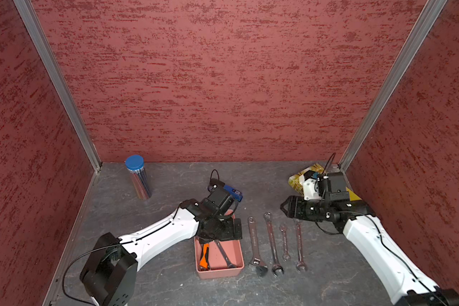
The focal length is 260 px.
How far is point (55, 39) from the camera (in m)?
0.840
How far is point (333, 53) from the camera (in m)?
0.873
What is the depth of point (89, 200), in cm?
114.5
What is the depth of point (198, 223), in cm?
59.6
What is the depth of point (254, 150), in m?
1.206
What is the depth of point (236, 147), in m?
1.197
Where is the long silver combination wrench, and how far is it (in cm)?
(261, 269), 91.3 cm
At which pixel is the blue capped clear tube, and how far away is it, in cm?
(134, 164), 95.4 cm
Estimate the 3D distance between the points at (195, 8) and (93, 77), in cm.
44.1
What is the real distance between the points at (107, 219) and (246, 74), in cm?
77.3
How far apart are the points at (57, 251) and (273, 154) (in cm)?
99.4
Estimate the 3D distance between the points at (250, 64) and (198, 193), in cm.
54.4
